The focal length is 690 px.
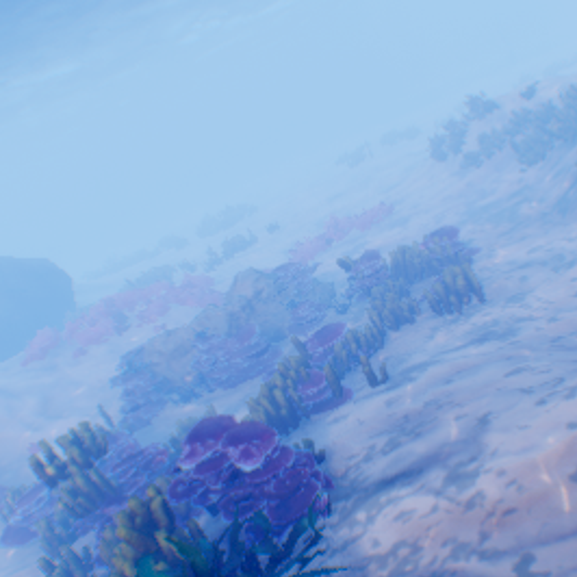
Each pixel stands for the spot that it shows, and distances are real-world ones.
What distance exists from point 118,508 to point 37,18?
26.6 m

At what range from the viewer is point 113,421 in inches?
684

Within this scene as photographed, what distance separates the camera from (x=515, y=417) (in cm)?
690

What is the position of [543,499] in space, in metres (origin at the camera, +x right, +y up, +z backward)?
(2.07, -1.72, -5.44)

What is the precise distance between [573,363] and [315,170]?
146 feet

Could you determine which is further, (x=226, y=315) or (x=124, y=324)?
(x=124, y=324)

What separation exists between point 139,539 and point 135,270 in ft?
116

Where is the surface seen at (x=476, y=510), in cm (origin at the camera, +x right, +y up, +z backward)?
(163, -192, -581)

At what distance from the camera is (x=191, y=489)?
8.58 m

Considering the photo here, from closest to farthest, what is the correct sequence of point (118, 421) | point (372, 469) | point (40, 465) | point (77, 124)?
point (372, 469) → point (40, 465) → point (118, 421) → point (77, 124)

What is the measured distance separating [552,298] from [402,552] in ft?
27.1

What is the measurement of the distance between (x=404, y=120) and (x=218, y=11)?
671 inches

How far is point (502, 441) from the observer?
6592 millimetres

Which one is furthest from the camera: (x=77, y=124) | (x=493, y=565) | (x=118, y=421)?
(x=77, y=124)

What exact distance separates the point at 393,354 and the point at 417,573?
815 cm

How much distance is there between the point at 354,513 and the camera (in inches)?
272

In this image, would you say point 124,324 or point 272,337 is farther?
point 124,324

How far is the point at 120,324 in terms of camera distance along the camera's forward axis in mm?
23446

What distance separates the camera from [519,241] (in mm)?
16600

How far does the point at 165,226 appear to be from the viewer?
6273cm

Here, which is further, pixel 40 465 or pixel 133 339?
pixel 133 339

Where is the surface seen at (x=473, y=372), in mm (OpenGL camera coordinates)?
(2627, -1187, -9548)

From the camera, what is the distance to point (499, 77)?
55.5 meters
